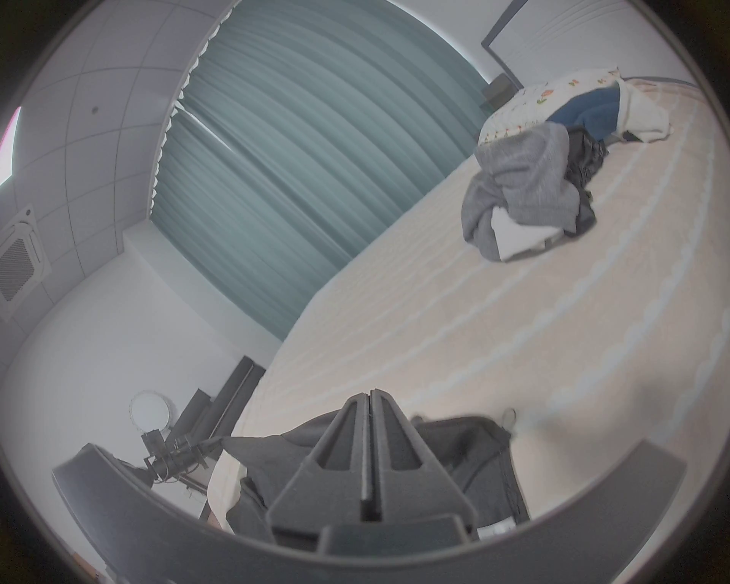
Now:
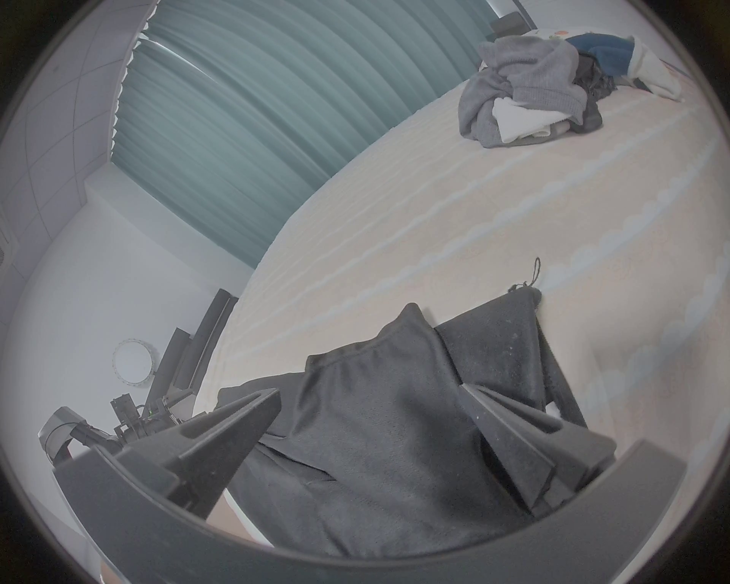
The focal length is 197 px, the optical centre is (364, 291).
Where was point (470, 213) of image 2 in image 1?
[471, 344]
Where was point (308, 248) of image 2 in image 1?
[333, 343]
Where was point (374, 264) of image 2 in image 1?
[391, 381]
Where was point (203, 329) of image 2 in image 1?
[224, 394]
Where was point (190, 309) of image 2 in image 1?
[213, 372]
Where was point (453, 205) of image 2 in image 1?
[457, 331]
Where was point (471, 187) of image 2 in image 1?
[473, 311]
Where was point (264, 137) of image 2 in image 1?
[291, 220]
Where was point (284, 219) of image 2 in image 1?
[309, 294]
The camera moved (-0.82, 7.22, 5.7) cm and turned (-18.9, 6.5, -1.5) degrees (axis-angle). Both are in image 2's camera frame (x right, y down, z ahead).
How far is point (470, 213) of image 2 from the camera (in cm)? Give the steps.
Match in image 1: (471, 344)
Lens distortion: too large to triangulate
Depth: about 18.5 cm
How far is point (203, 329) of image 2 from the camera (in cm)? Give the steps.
Match in image 1: (224, 394)
Lens distortion: too large to triangulate
Depth: about 175.8 cm
